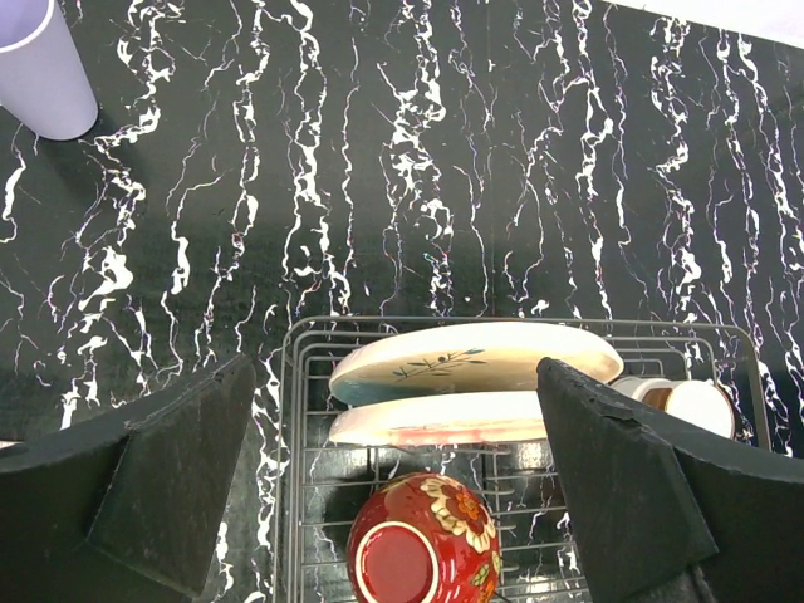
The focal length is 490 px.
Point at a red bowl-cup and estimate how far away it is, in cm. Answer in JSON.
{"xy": [422, 545], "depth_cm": 32.1}
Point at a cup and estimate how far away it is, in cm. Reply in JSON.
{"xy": [699, 402], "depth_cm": 40.5}
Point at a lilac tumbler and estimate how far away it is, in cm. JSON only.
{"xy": [45, 91], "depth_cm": 36.0}
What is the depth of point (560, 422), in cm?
13.1
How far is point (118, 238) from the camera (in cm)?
42.7
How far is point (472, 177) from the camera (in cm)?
52.5
